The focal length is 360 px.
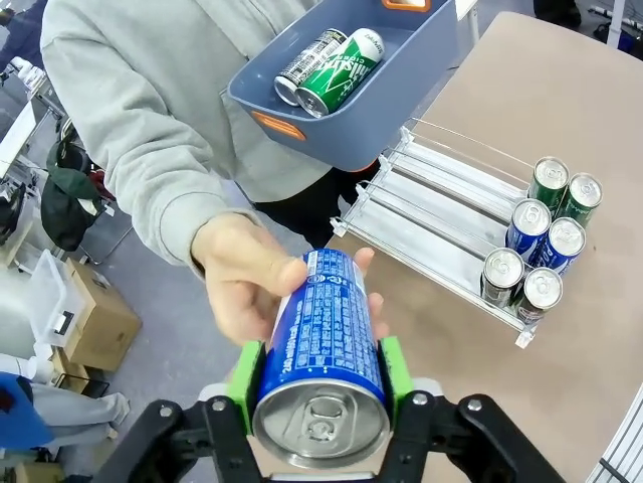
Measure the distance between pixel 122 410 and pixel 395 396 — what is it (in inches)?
81.36

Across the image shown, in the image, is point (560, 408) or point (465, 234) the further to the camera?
point (465, 234)

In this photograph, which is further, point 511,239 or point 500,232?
point 500,232

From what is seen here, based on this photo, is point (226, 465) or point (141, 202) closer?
point (226, 465)

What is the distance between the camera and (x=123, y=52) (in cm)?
37.3

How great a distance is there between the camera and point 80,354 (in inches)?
60.63

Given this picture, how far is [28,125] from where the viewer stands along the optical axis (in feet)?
6.58

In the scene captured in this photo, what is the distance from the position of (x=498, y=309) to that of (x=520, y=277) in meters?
0.10

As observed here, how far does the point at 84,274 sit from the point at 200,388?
985mm

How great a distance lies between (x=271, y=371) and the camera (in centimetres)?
11.8

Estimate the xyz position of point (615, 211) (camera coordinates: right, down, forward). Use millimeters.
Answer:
(504, -55, 477)

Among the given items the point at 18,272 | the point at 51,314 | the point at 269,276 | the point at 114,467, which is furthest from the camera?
the point at 18,272

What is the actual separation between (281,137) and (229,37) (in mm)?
170

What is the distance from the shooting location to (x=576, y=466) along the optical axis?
36.2cm

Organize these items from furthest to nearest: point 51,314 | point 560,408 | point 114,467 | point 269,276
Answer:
point 51,314
point 560,408
point 269,276
point 114,467

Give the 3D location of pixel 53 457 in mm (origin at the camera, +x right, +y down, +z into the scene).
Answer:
(-1903, 1506, 1708)

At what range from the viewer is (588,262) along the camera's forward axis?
1.544 ft

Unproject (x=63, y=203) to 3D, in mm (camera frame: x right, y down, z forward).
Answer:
(-1564, -243, 1784)

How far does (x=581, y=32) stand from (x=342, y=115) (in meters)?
2.47

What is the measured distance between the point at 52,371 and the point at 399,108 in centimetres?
211.0

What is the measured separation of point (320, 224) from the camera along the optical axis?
0.86 m

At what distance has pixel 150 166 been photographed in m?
0.35

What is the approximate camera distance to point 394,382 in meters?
0.11
